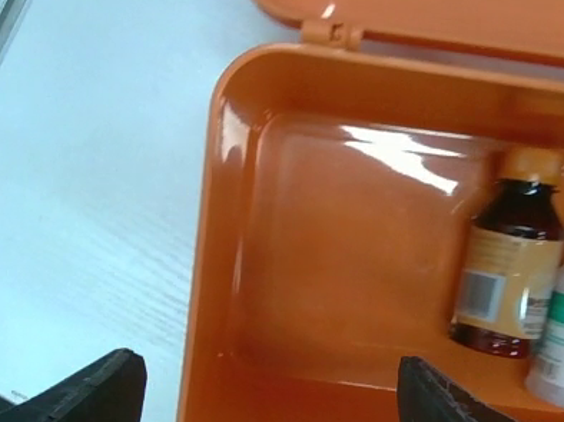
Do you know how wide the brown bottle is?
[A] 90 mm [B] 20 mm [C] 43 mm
C
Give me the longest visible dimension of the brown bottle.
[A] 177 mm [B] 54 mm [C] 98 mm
C
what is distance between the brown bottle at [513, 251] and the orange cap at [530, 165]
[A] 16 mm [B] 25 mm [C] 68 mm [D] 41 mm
D
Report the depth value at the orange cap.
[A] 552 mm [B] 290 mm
B
